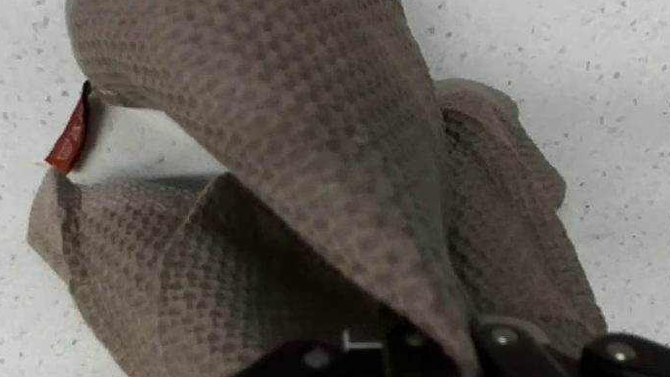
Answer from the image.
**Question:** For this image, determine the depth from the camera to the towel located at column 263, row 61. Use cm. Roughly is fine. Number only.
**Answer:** 14

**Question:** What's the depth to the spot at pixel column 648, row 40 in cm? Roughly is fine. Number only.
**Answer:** 33

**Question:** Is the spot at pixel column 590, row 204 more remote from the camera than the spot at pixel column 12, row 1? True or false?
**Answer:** true

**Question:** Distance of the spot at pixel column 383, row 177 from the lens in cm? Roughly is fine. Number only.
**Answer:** 14

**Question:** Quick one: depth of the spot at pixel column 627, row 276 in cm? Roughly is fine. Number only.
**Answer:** 36

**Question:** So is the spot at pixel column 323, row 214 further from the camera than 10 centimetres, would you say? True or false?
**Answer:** true

